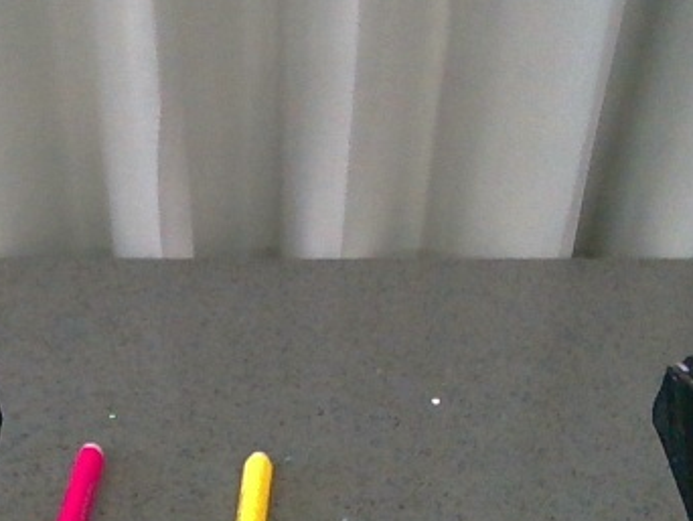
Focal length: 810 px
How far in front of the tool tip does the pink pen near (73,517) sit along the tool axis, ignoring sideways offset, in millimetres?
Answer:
199 millimetres.
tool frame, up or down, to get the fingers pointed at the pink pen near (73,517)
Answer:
Move down.
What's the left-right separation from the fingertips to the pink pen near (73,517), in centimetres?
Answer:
Estimate: 9.8 centimetres to the left.
